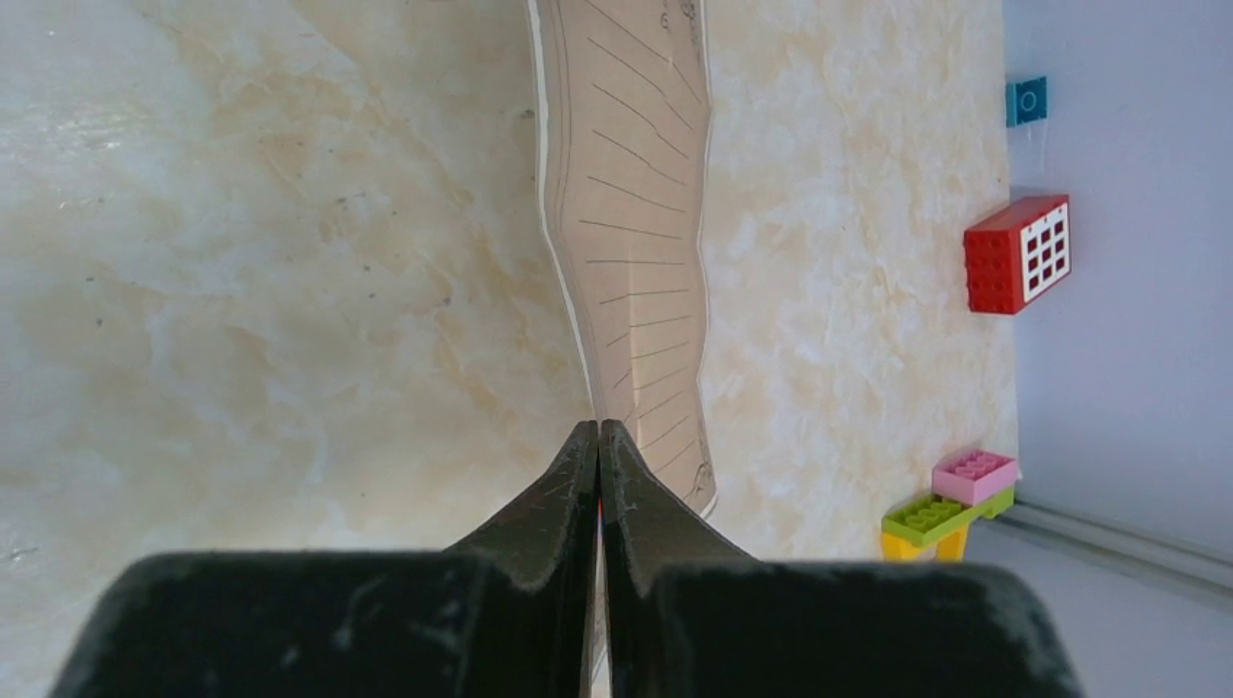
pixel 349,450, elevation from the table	0 cm
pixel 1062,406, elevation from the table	2 cm
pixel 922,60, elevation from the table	0 cm
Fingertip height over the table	12 cm
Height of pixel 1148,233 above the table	8 cm
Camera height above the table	24 cm
